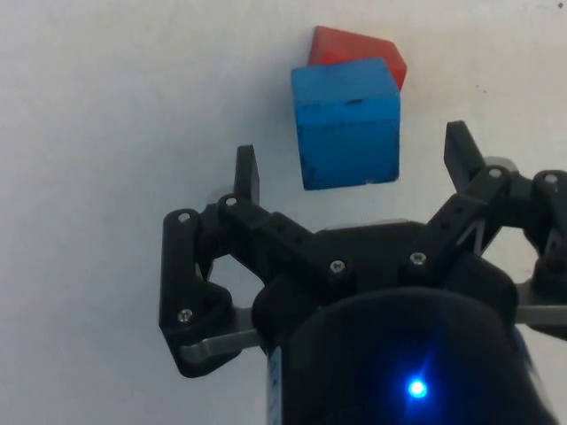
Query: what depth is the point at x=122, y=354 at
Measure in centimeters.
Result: Approximately 49cm.
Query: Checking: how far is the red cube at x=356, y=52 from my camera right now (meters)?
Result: Depth: 0.29m.
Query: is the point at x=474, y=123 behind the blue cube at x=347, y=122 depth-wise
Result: yep
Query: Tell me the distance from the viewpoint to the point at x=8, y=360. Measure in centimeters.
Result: Roughly 49cm.
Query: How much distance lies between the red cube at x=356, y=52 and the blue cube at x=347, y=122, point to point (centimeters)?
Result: About 7cm, straight-line.
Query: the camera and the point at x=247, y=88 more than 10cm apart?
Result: yep
